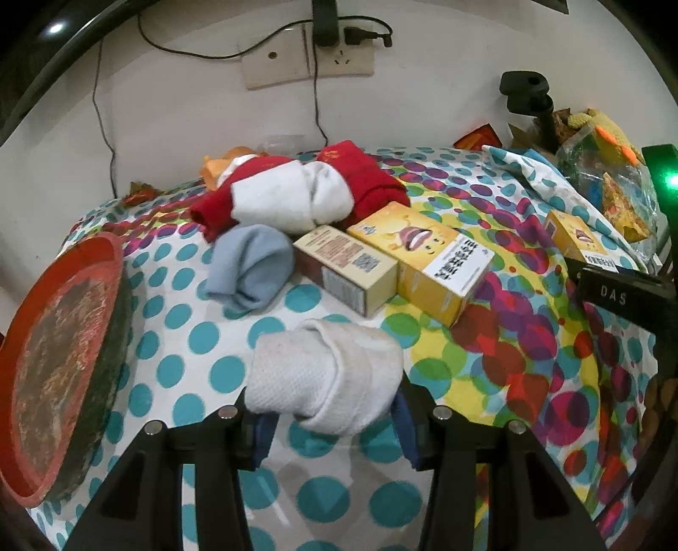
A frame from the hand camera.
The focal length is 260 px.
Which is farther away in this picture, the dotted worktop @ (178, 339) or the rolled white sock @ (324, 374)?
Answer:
the dotted worktop
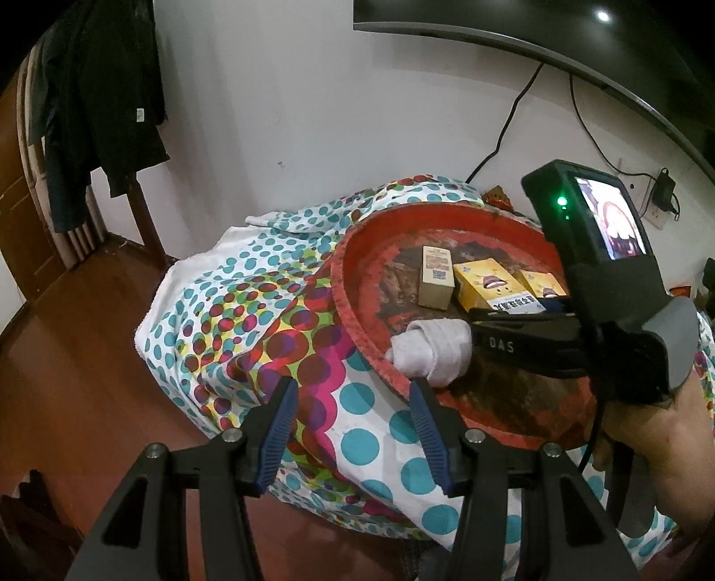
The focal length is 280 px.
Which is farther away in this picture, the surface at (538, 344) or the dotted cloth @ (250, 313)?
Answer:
the dotted cloth @ (250, 313)
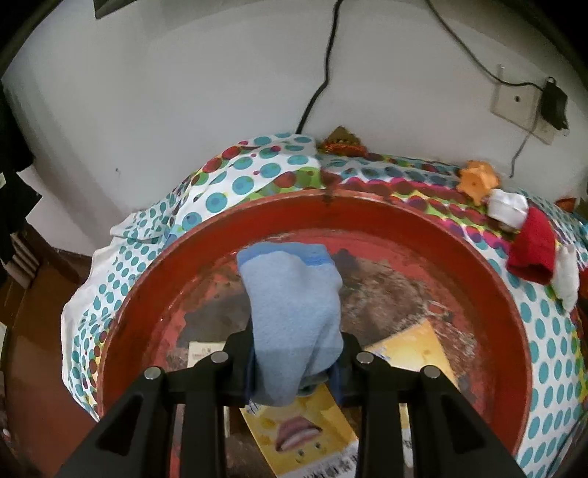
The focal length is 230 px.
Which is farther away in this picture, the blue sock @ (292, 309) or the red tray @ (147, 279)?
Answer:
the red tray
